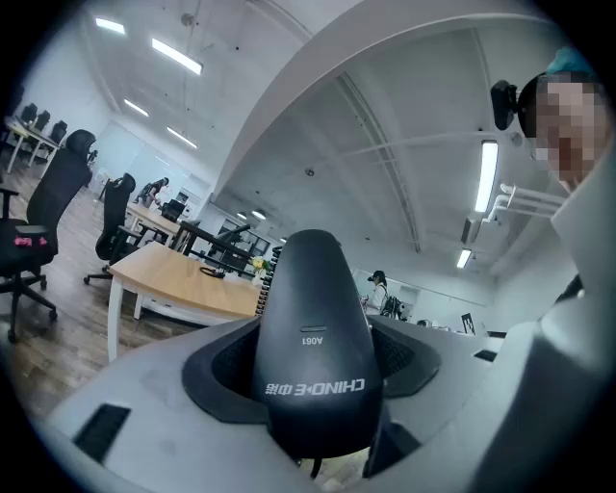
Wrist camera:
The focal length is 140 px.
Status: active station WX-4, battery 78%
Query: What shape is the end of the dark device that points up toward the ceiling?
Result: It is rounded, like a smooth dome.
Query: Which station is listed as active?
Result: The active station is WX-4.
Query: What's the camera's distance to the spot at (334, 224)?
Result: About 5.13 meters from the camera.
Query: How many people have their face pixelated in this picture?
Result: Just one
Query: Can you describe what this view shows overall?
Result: This is a wide, round-edged view of a bright indoor office or workshop with white walls, ceiling lights and a wood-look floor. A dark device with printed lettering fills the middle foreground, with desks and office chairs off to the left. A few people are around the room, including one close by on the right whose face is blurred.
